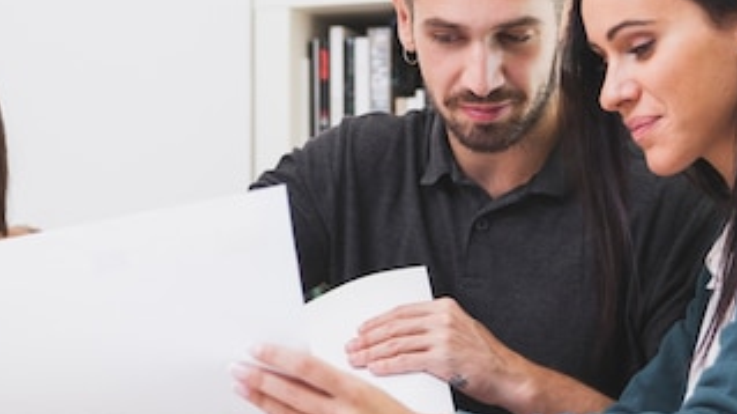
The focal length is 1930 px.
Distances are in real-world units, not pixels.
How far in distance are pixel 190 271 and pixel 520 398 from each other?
2.08 ft

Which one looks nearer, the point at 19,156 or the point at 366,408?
the point at 366,408

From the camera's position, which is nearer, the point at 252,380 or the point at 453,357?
the point at 252,380

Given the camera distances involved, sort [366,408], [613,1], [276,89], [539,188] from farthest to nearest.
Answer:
[276,89] → [539,188] → [613,1] → [366,408]

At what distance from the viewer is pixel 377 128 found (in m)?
2.19

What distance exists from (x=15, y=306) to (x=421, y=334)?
16.5 inches

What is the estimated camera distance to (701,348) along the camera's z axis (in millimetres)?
1493

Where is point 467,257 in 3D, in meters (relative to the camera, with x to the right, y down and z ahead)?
(0.10, 0.05, 2.05)

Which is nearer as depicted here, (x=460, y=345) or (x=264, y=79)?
(x=460, y=345)

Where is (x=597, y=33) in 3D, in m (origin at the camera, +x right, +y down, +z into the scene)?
(0.18, -0.13, 1.51)

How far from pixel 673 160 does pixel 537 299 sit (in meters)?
0.56

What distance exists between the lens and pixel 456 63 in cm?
195

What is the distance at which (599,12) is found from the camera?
59.0 inches

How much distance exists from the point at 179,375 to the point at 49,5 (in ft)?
6.77

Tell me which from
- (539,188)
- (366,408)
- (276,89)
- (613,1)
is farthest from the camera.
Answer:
(276,89)

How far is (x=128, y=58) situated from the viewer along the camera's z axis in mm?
3138

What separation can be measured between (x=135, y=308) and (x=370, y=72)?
75.5 inches

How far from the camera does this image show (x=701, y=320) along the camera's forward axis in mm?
1569

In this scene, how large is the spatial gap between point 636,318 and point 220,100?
1265mm

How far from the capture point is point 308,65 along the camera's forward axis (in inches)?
122

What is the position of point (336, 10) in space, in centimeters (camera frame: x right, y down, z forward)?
(-5, -31, 309)

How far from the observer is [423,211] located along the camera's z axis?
6.88 ft

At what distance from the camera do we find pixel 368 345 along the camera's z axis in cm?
152
